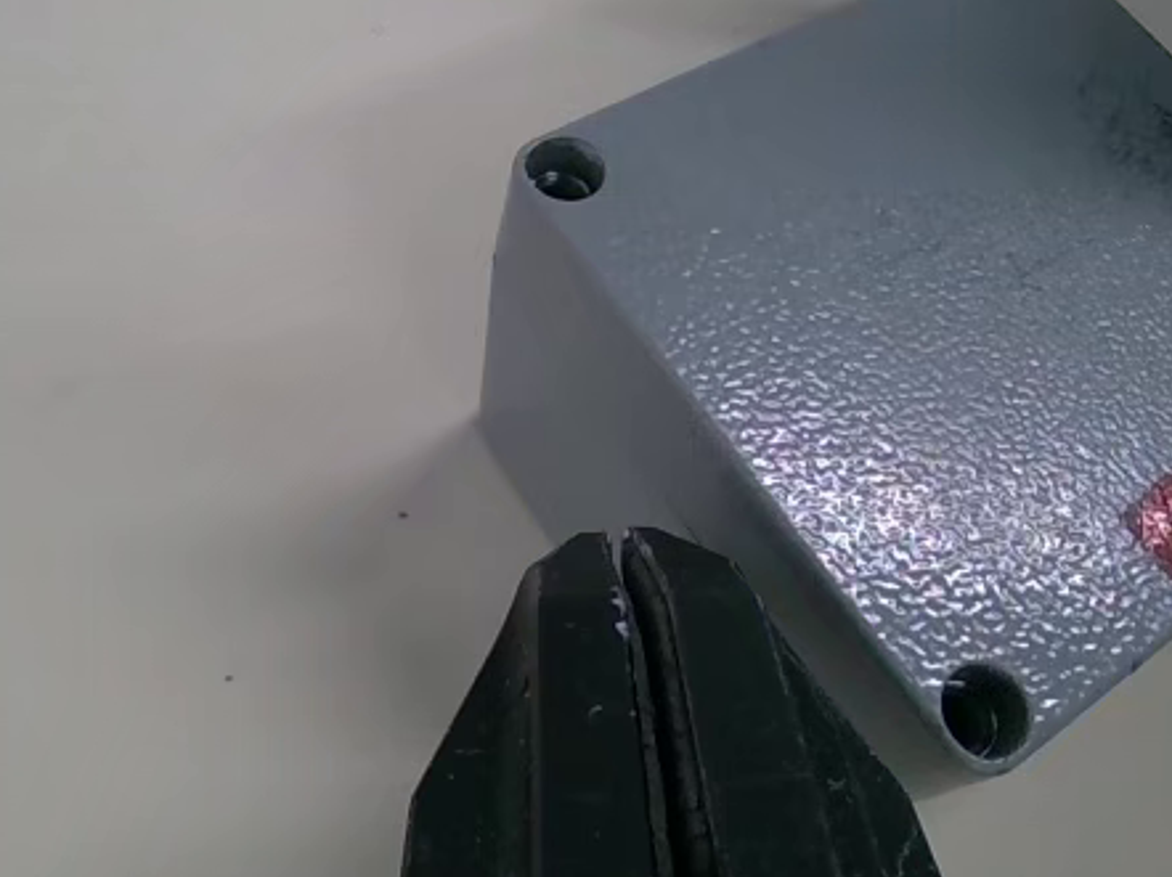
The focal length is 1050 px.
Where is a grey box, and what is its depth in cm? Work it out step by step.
Location: (926, 306)
Endpoints: (696, 72), (1165, 640)
Span in pixels = √((1165 - 696)² + (640 - 72)²) = 737 px
Actual span ≈ 7.3 cm
Distance = focal length · actual span / span in pixels = 1050 · 7.3 / 737 = 10.4 cm
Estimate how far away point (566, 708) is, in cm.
6.7
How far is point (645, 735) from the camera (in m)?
0.067
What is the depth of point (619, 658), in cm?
7.2
